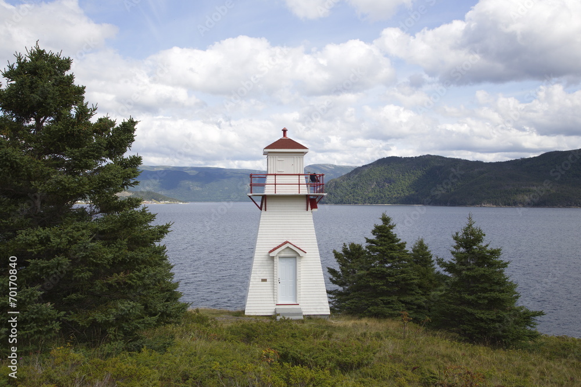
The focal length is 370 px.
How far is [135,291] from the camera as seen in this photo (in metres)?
8.50

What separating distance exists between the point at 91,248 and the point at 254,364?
13.7 feet

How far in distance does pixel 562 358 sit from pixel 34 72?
18.7m

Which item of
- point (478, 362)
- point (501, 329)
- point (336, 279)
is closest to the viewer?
point (478, 362)

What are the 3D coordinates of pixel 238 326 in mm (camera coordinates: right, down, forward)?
(-1744, 4472, 12445)

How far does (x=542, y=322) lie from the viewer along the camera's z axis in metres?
23.7

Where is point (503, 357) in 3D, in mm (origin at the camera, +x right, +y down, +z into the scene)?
(6631, 5093, 11555)

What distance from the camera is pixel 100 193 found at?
8422mm

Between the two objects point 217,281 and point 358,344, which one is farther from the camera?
point 217,281

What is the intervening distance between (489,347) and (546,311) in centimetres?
1664

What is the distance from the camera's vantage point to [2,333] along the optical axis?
6699mm

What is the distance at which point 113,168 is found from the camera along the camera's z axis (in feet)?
28.0

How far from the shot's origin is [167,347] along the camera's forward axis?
27.8 feet

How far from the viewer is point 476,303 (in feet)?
45.8

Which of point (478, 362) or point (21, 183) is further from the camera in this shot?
point (478, 362)

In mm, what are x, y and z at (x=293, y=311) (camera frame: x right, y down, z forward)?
(115, 5187, 16359)

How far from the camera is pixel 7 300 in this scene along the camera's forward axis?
6.83m

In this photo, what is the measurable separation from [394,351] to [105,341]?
739 cm

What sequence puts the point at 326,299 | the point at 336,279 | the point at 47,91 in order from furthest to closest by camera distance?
the point at 336,279
the point at 326,299
the point at 47,91

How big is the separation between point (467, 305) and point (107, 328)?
41.1 feet

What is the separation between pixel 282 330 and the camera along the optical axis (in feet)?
37.5

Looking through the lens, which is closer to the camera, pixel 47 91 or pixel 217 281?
pixel 47 91

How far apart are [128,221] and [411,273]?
13.4 meters
